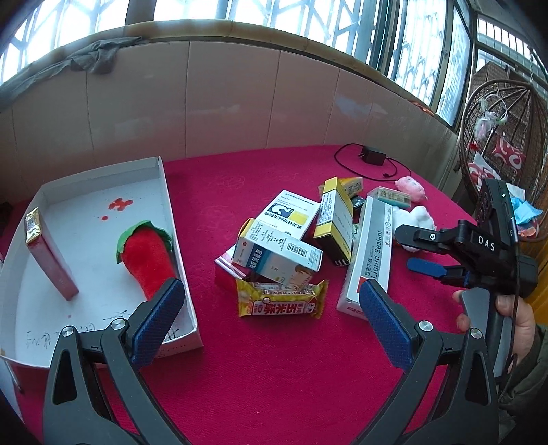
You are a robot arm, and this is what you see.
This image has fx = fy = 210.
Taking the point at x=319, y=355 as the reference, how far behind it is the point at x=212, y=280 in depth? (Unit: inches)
1.8

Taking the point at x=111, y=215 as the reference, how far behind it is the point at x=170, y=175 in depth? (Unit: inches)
4.3

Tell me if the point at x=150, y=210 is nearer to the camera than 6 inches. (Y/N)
N

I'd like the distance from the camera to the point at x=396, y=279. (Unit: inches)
9.3

